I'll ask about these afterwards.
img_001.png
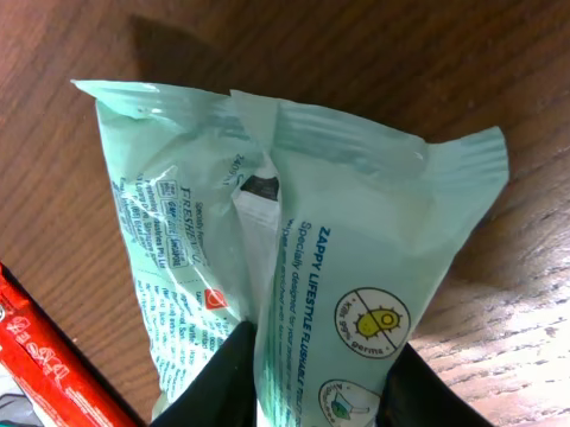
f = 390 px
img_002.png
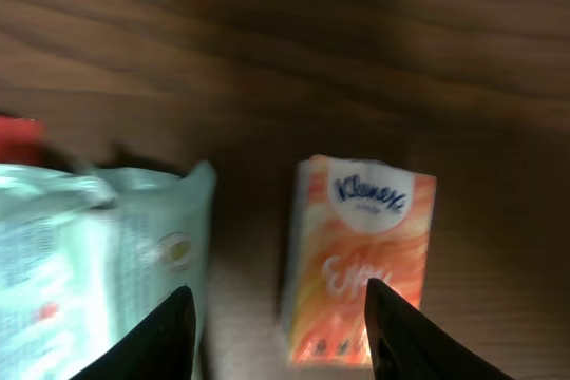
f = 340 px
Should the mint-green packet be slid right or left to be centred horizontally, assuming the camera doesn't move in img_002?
Right
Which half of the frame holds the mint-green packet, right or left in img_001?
Right
